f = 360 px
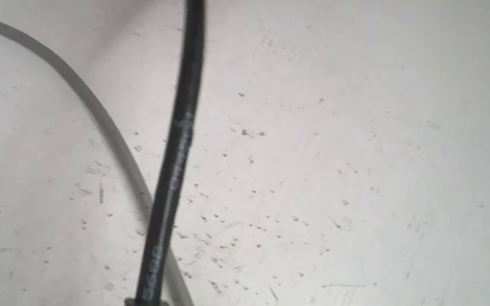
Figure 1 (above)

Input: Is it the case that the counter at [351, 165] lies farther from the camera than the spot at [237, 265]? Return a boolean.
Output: True
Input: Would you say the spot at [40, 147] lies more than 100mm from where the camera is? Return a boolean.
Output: True
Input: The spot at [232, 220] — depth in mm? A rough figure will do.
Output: Roughly 185mm.
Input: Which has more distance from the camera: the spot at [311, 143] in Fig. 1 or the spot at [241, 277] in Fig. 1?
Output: The spot at [311, 143] in Fig. 1.
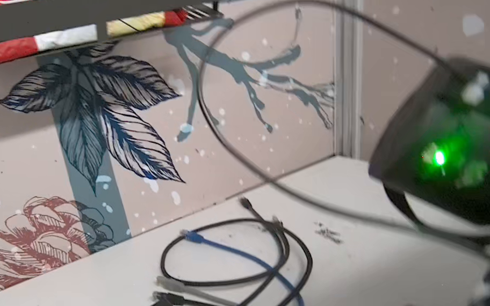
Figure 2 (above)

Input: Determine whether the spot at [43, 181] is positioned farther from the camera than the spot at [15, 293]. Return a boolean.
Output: True
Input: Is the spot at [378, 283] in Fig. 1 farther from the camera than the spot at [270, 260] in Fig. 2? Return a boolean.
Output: False
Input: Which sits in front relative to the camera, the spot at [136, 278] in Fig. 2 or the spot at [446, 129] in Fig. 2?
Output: The spot at [446, 129] in Fig. 2.
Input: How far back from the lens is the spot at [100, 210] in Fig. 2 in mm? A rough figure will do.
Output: Roughly 631mm.
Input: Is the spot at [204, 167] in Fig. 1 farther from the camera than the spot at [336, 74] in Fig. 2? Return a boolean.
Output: False
